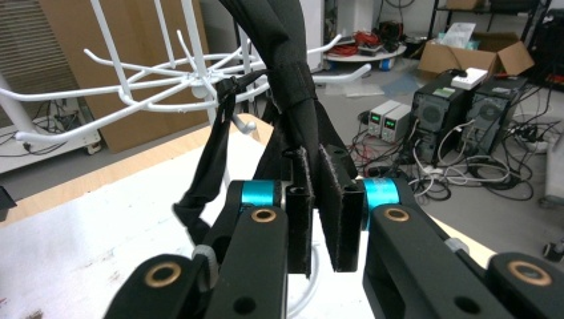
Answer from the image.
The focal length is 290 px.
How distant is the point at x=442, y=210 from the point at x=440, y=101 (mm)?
483 mm
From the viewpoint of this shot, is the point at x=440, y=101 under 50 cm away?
no
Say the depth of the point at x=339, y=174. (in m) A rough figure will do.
0.09 m
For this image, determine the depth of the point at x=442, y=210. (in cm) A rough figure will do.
123 cm
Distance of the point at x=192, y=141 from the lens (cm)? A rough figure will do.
57 cm
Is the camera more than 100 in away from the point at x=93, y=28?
no
